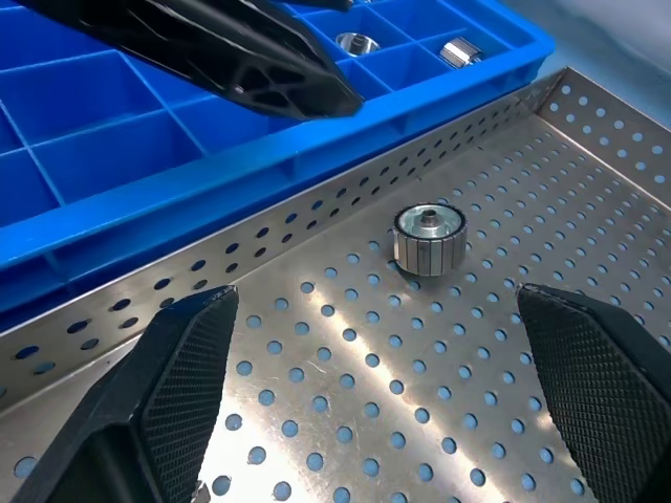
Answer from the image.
Could you estimate how much farther point column 510, row 418 is from the camera than point column 611, row 308 in m? Digits only. 0.112
Which has the larger depth value, point column 414, row 182 or point column 620, row 329? point column 414, row 182
ok so point column 637, row 52 and point column 255, row 438, which one is further away from the camera in this shot point column 637, row 52
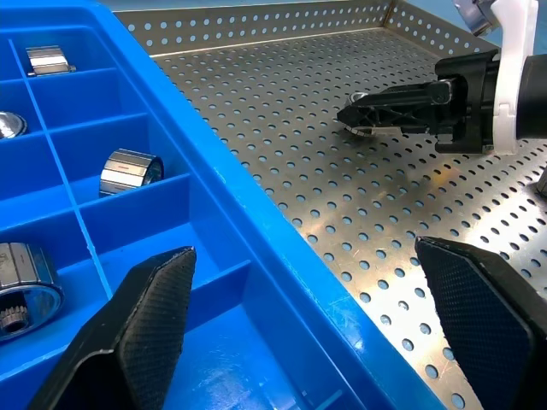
Could you estimate how much farther point column 202, row 82 is from the camera than point column 374, row 395 in m? Digits only. 0.218
Which has the larger depth value, point column 55, row 243 or point column 495, row 195? point column 495, row 195
ok so point column 5, row 305 and point column 485, row 120, which one is further away from the camera in this shot point column 485, row 120
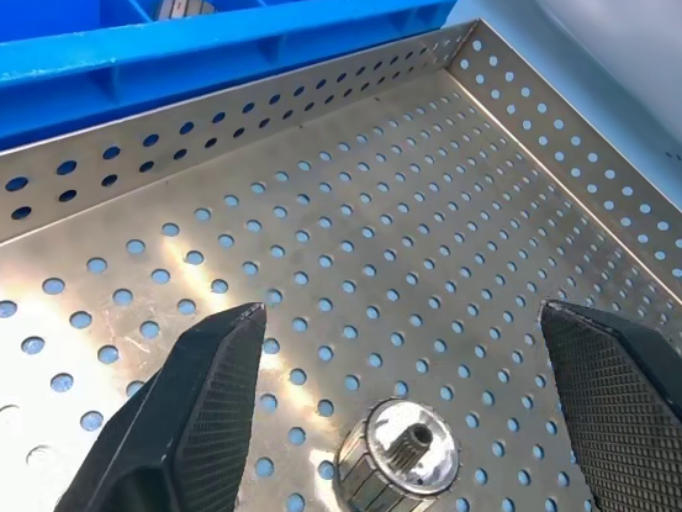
Which has the larger depth value, point column 248, row 100 or point column 662, row 135? point column 662, row 135
ok so point column 509, row 489 and point column 369, row 89, which one is further away from the camera in this shot point column 369, row 89
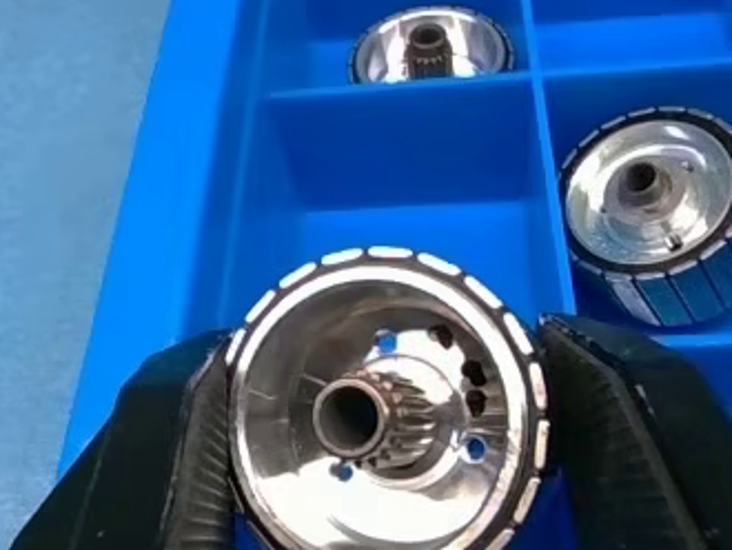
ok so point column 54, row 353 and point column 429, row 287, which one is further away from the camera in this shot point column 54, row 353
